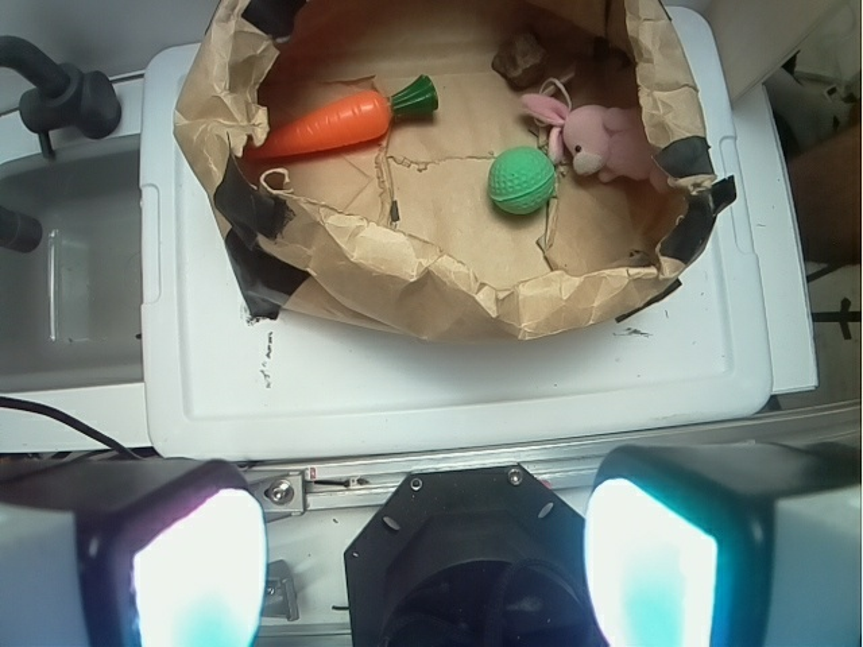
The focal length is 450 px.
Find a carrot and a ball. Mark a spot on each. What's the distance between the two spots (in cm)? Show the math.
Carrot: at (331, 123), depth ≈ 28.1 cm
Ball: at (521, 181), depth ≈ 26.6 cm
Difference in the image plane ≈ 12.5 cm
Depth difference = 28.1 − 26.6 = 1.5 cm
Total distance = √(difference in the image plane² + depth difference²) = √(12.5² + 1.5²) = 12.6 cm
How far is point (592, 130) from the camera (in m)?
0.26
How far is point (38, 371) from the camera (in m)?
0.30
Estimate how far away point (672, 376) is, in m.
0.28
